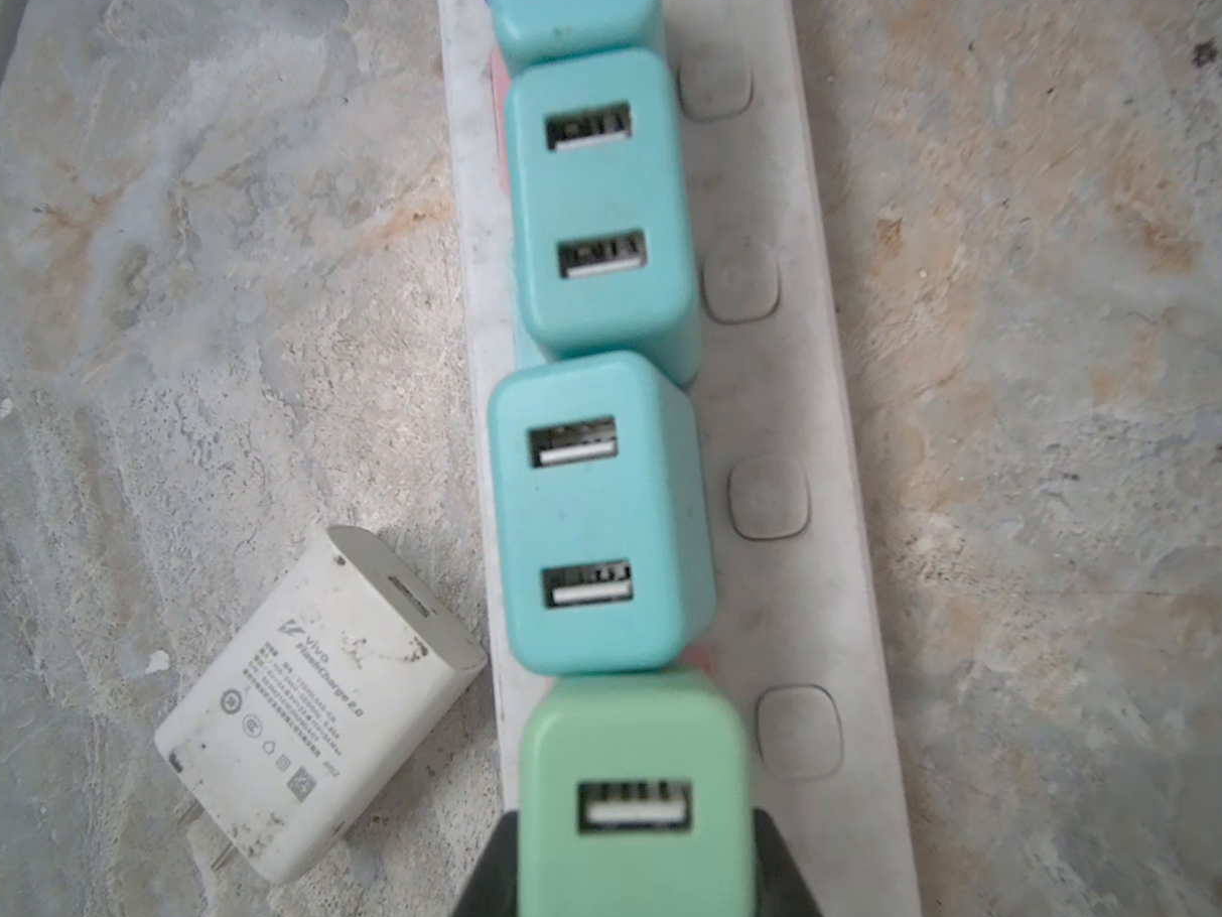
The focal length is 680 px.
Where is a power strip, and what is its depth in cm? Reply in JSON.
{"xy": [827, 610], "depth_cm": 13.9}
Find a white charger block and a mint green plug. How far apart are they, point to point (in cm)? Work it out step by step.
White charger block: pixel (323, 706), depth ≈ 15.0 cm
Mint green plug: pixel (633, 841), depth ≈ 7.4 cm
Offset across the image ≈ 6.8 cm
Depth offset = 15.0 − 7.4 = 7.6 cm
Straight-line distance = √(offset across the image² + depth offset²) = √(6.8² + 7.6²) = 10.2 cm
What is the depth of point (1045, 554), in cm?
16.3
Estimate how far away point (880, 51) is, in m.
0.181
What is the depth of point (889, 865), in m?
0.136
